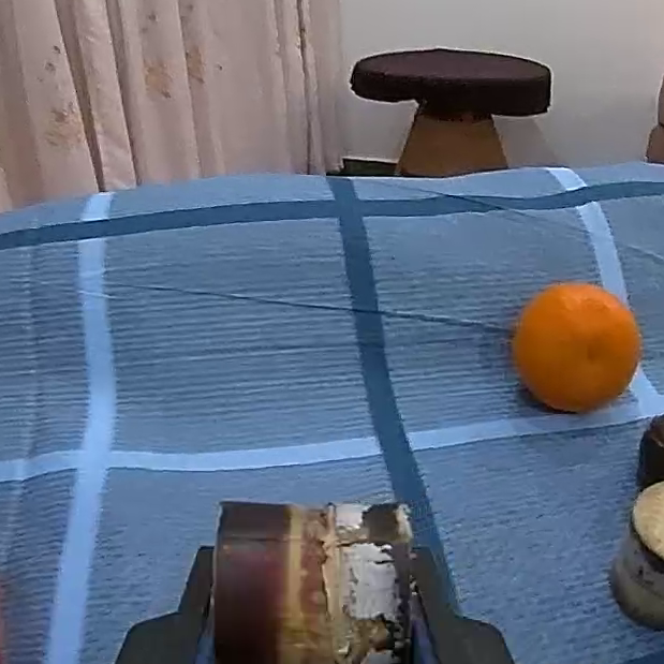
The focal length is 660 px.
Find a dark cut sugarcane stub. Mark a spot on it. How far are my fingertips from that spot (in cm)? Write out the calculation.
Where the fingertips would meet: at (305, 571), depth ≈ 13.1 cm
Dark cut sugarcane stub: at (309, 586), depth ≈ 9.4 cm
Ahead = object depth - fingertip depth = 9.4 - 13.1 = -3.7 cm
Right of the fingertips ≈ 0.1 cm
Down from the fingertips ≈ -0.7 cm
Distance = √(ahead² + right² + down²) = √((-3.7)² + 0.1² + (-0.7)²) = 3.8 cm
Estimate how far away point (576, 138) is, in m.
2.19
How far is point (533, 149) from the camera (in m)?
2.23
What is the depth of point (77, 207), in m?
0.27
